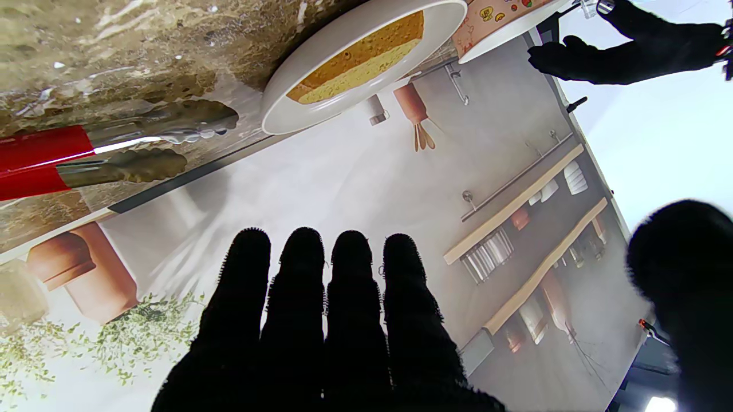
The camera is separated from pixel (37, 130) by 20.5 cm.
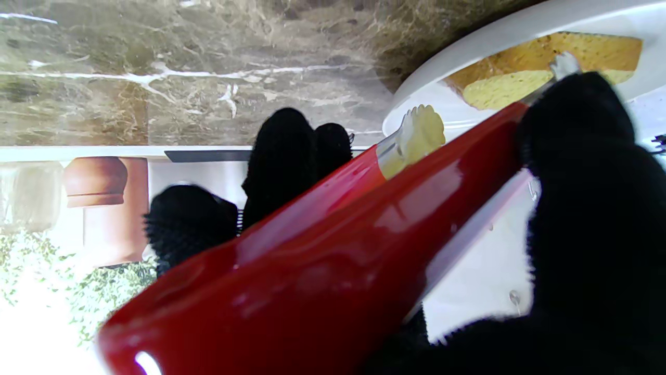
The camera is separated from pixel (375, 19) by 18.6 cm.
